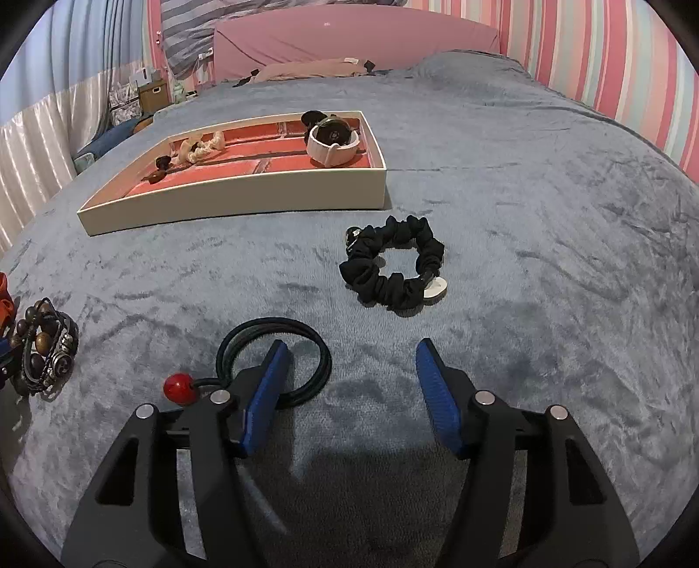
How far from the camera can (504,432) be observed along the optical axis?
0.183 feet

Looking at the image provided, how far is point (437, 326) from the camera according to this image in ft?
0.45

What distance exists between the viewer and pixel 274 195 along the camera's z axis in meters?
0.20

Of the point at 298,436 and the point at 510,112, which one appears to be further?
the point at 510,112

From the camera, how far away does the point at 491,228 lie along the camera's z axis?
0.19m

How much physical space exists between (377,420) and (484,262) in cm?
12.4

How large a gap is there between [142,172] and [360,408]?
1.370 ft

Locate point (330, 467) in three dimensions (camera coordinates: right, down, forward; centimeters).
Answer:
(-0.8, 7.7, 9.0)

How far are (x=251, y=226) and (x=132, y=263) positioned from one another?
107mm

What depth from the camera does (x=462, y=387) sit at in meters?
0.08

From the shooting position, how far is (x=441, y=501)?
7.8 centimetres

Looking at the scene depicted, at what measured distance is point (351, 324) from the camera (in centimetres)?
13.8

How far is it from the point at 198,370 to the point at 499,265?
19.1cm

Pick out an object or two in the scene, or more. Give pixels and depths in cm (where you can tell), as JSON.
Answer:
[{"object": "red bead", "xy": [180, 389], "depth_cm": 9.6}, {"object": "black fabric scrunchie", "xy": [393, 271]}]

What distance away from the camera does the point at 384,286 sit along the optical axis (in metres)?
0.14

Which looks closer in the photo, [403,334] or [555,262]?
[403,334]

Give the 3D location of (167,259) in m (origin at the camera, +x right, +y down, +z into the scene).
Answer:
(-0.134, -0.014, 0.166)

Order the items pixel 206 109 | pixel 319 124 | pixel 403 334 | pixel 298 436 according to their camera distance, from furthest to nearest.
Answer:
pixel 206 109 → pixel 319 124 → pixel 403 334 → pixel 298 436
